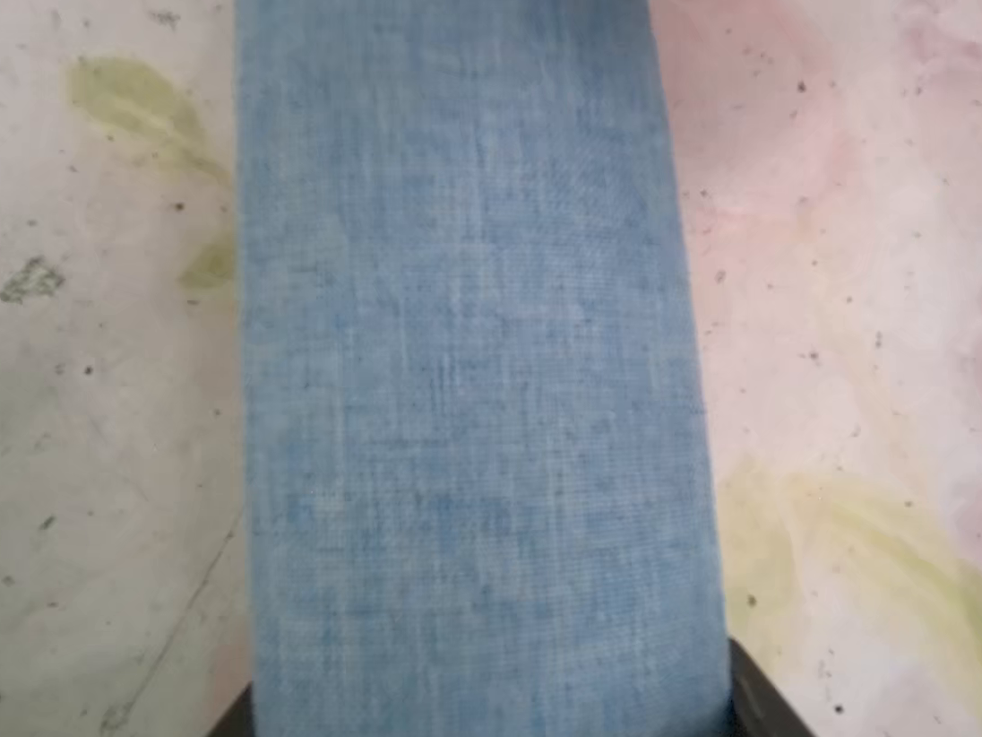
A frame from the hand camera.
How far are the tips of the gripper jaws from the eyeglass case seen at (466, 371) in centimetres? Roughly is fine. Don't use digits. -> Five centimetres
